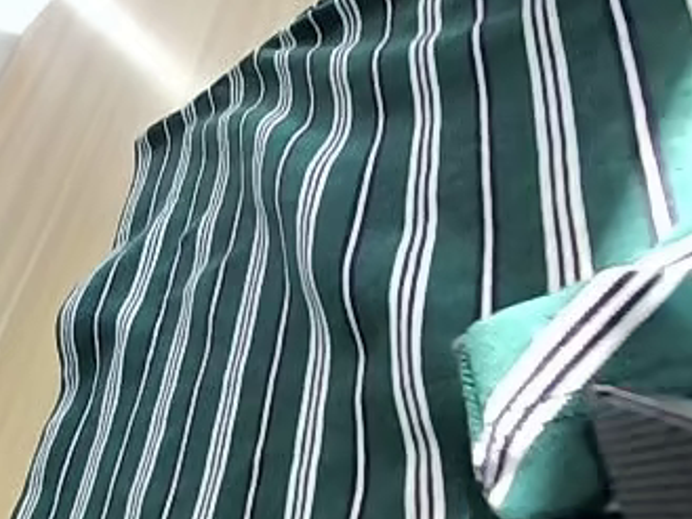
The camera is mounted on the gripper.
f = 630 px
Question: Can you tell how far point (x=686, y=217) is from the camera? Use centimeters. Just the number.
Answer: 13.1

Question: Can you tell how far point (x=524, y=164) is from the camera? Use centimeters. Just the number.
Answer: 16.6

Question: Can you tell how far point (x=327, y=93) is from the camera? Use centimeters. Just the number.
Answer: 24.2

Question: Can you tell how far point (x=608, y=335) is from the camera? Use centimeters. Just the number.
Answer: 11.2

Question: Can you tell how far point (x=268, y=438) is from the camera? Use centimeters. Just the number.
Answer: 17.5

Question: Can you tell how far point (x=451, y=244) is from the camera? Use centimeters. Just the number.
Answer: 16.5

